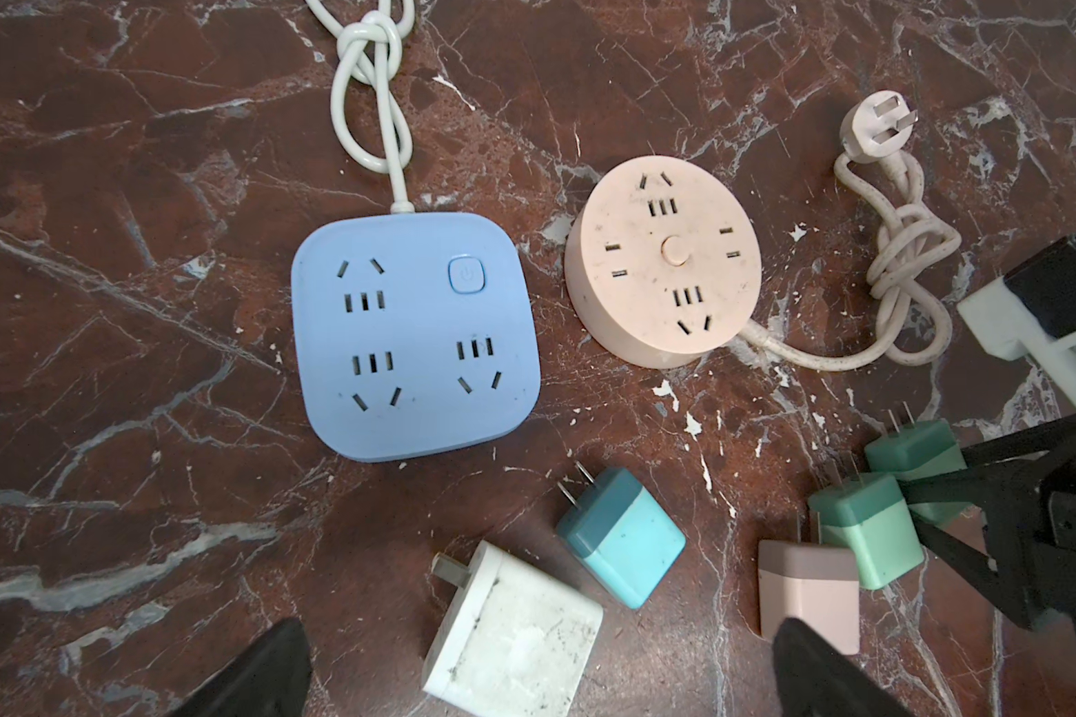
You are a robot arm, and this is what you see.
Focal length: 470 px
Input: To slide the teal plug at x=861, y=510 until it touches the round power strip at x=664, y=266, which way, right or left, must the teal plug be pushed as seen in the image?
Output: Left
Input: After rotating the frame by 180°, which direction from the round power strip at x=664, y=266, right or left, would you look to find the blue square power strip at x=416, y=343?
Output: Right
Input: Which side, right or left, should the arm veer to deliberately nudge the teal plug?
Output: Right
